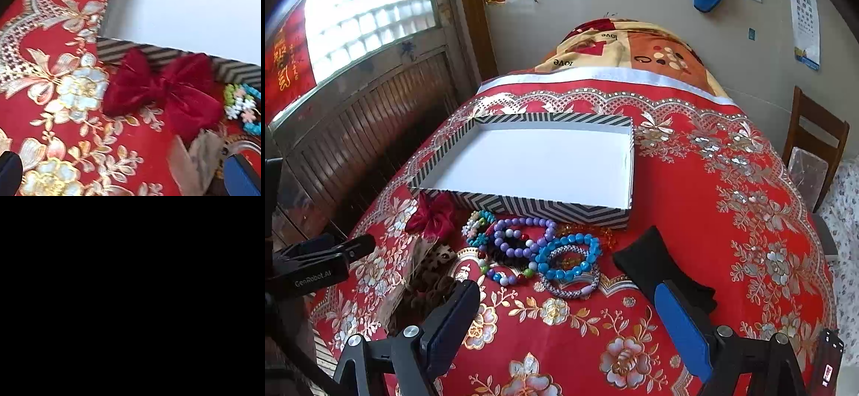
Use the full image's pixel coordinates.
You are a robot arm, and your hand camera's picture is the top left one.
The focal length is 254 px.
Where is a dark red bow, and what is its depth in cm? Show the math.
Location: (162, 91)
Edge pixels: (116, 71), (223, 108)
Size in pixels = √((223 - 116)² + (108 - 71)²) = 113 px
Real size ≈ 10.6 cm
Distance from the camera = focal length · real size / size in pixels = 254 · 10.6 / 113 = 23.8 cm
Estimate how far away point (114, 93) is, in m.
0.23
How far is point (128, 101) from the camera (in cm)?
22.8
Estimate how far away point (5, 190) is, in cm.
9.3
